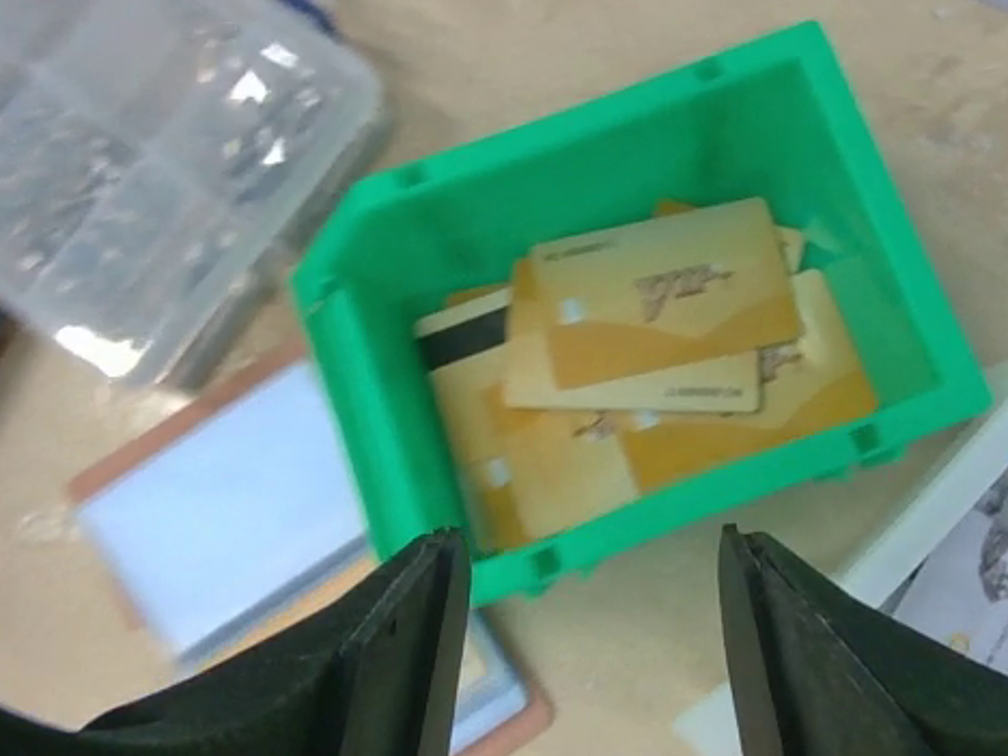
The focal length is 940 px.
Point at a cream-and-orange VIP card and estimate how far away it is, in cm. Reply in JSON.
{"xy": [668, 287], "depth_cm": 32.6}
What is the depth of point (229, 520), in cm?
31.0
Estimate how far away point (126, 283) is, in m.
0.307
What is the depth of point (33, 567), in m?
0.327
